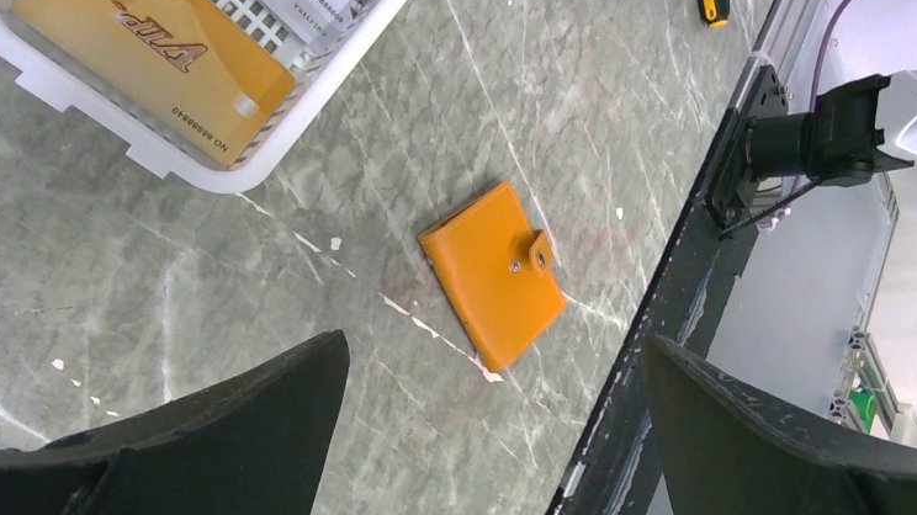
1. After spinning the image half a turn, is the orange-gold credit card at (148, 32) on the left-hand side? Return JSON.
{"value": "no"}
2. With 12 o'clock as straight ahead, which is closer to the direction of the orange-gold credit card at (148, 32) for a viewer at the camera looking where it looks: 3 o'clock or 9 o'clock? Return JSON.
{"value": "9 o'clock"}
